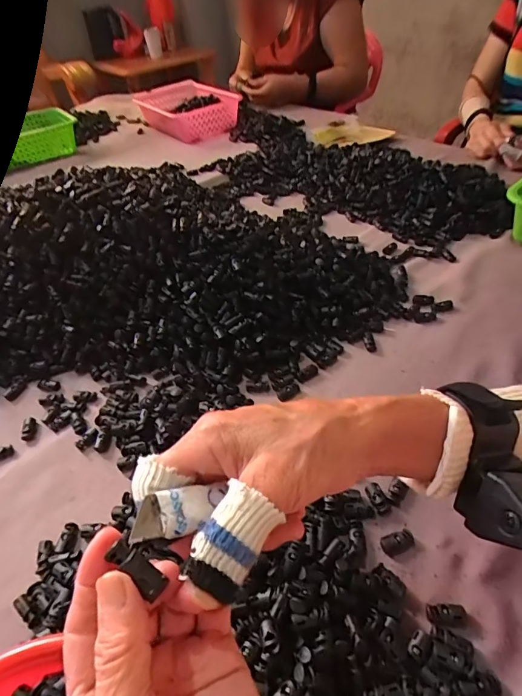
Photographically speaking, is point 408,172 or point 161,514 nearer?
point 161,514

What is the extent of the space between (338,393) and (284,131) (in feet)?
2.572

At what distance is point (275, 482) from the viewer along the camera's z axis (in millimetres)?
176

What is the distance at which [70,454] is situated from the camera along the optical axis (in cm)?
44.7

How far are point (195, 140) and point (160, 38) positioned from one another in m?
1.677

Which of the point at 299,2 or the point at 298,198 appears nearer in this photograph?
the point at 298,198

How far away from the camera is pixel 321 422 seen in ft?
0.636

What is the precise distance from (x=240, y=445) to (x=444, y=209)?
26.65 inches

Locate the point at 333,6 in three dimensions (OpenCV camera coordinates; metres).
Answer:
(0.191, -0.900, 1.085)

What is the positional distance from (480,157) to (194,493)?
1025 millimetres

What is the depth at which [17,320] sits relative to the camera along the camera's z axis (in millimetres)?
530

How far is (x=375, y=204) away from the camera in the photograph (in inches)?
29.87

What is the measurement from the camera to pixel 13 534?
0.395m

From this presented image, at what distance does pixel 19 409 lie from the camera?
50.1 centimetres

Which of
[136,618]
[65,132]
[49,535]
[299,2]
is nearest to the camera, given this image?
[136,618]

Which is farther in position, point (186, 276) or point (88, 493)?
point (186, 276)

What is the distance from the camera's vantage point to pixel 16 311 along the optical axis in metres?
0.550

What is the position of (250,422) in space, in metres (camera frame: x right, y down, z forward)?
(-0.005, 0.035, 0.196)

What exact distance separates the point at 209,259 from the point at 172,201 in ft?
0.385

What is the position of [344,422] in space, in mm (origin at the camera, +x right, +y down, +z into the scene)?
(40, 36, 198)

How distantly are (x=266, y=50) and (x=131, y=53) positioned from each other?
1416 mm

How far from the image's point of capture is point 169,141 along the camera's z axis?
110.5cm

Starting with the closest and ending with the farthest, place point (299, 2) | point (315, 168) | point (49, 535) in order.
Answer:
1. point (49, 535)
2. point (315, 168)
3. point (299, 2)
